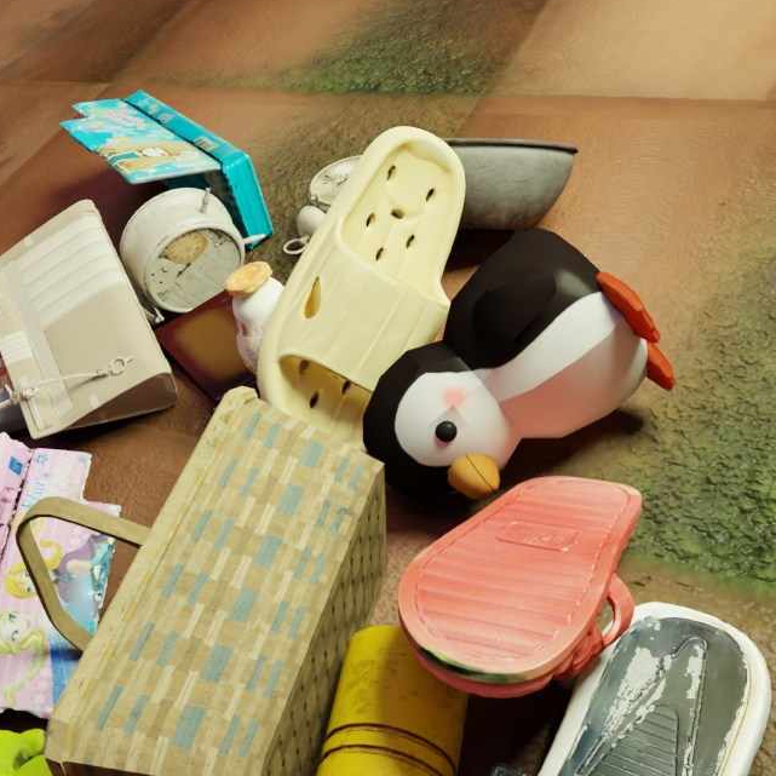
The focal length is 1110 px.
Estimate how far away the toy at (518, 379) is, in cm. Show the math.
Edges: (365, 448), (632, 290)
Physical span parallel to the image plane ≈ 20.1 cm
Apparent span = √((632 - 365)² + (448 - 290)²) = 310 px
Depth = focal length · physical span / apparent span = 1110 · 20.1 / 310 = 72.0 cm
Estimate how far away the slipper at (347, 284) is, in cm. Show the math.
Edges: (447, 142), (306, 423)
Physical span parallel to the image plane ≈ 22.1 cm
Apparent span = √((447 - 306)² + (423 - 142)²) = 314 px
Depth = focal length · physical span / apparent span = 1110 · 22.1 / 314 = 78.1 cm
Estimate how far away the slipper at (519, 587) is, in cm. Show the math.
Edges: (398, 596), (632, 596)
Physical span parallel to the image plane ≈ 12.6 cm
Apparent span = 632 - 398 = 234 px
Depth = focal length · physical span / apparent span = 1110 · 12.6 / 234 = 59.8 cm
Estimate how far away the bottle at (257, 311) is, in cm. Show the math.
Edges: (269, 264), (240, 358)
Physical span parallel to the image plane ≈ 7.3 cm
Apparent span = √((269 - 240)² + (358 - 264)²) = 98 px
Depth = focal length · physical span / apparent span = 1110 · 7.3 / 98 = 82.7 cm
